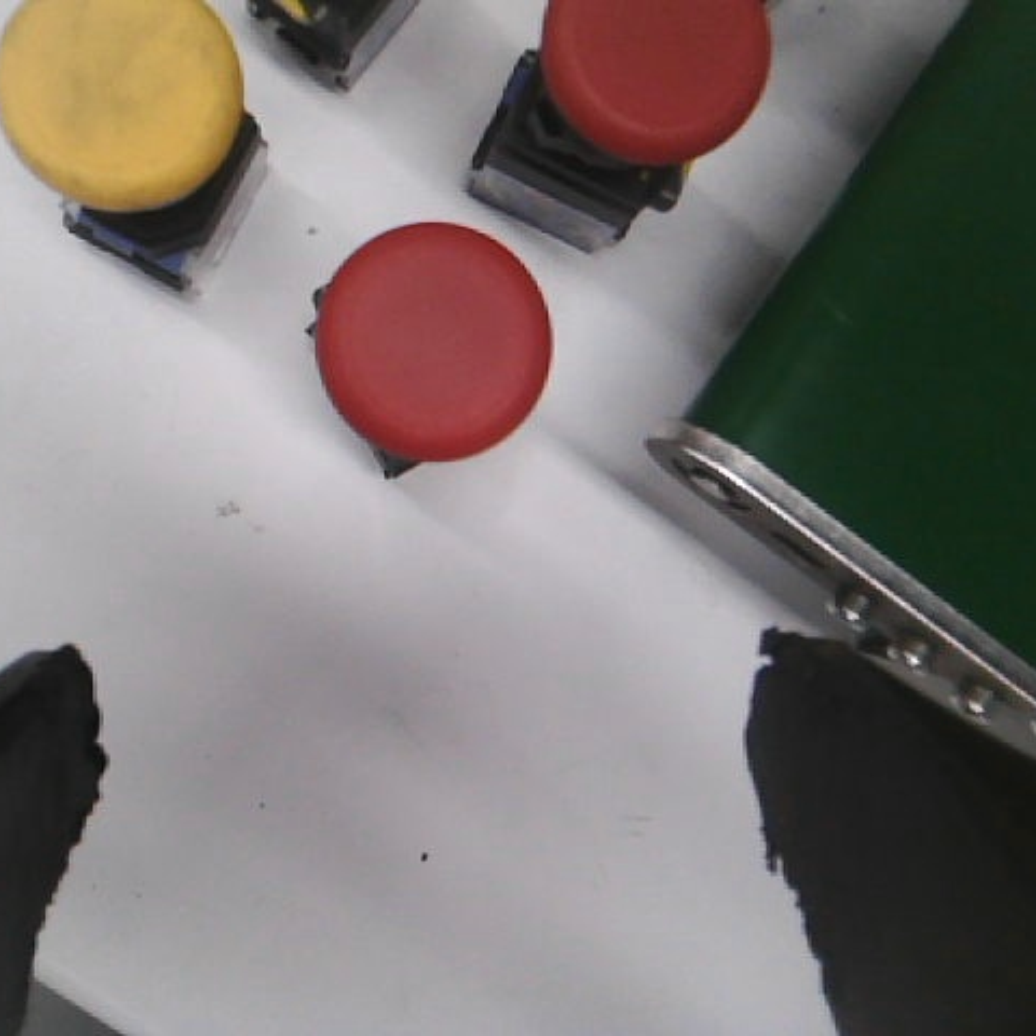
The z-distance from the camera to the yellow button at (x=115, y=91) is 16.4cm.
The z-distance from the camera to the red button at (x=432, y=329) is 16.7cm.
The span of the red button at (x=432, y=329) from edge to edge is 3.7cm.
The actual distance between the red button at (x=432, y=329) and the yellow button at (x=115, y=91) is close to 6.1cm.
